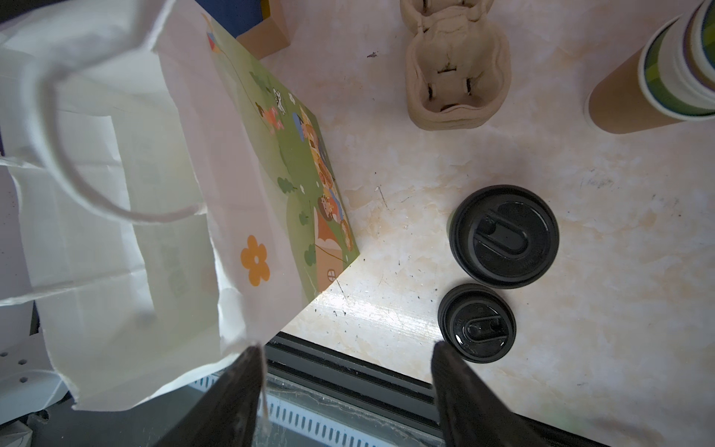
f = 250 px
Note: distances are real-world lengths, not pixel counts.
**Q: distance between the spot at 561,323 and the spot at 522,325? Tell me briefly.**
44 mm

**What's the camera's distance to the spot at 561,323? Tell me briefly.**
Maybe 315 mm.

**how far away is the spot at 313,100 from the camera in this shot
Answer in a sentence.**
I'd estimate 380 mm.

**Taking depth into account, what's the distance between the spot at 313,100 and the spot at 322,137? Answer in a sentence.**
I get 55 mm.

